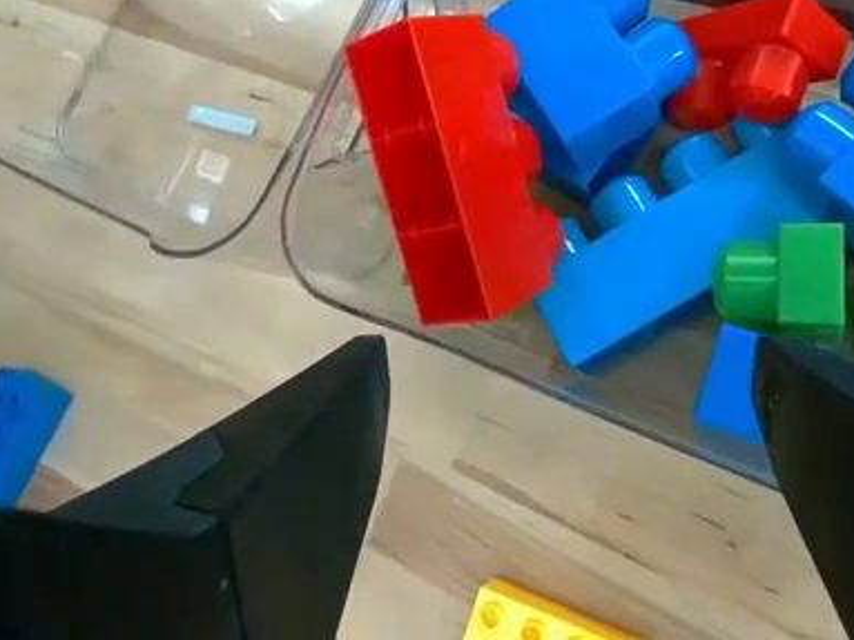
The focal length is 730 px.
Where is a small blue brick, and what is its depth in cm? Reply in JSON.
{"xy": [728, 391], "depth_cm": 21.9}
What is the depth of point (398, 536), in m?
0.302
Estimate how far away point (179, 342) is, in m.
0.355
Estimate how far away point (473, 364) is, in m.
0.314
